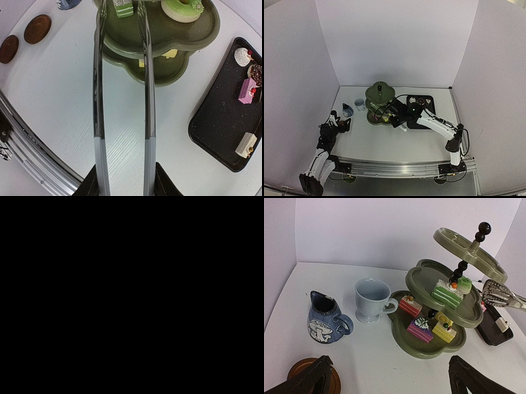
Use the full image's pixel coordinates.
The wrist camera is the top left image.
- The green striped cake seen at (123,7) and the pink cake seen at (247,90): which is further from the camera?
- The more distant is the pink cake.
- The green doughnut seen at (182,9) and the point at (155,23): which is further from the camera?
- The more distant is the point at (155,23).
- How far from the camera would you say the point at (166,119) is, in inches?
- Roughly 13 in.
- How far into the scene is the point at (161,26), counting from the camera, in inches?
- It's 8 in away.
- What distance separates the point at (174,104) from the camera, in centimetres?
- 32 cm.
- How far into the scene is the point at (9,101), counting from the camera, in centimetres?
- 35 cm from the camera.
